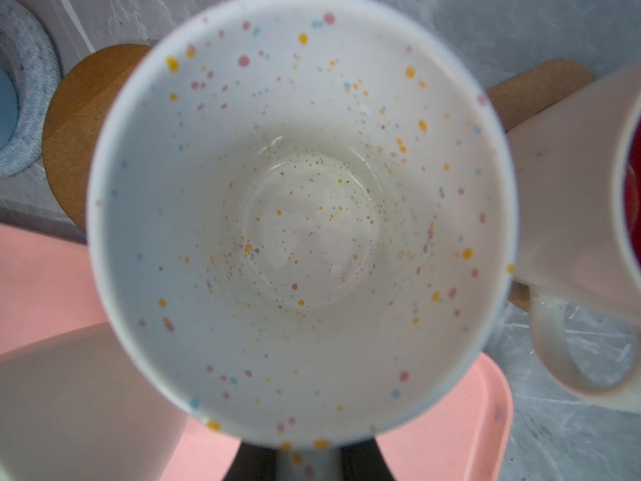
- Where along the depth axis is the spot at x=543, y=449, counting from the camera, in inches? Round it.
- 6 inches.
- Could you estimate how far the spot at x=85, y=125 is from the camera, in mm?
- 155 millimetres.
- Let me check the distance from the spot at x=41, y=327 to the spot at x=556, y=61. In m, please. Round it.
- 0.34 metres.
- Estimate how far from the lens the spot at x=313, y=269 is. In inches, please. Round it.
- 5 inches.
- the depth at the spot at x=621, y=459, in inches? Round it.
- 6 inches.
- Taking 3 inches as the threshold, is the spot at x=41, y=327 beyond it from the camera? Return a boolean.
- True
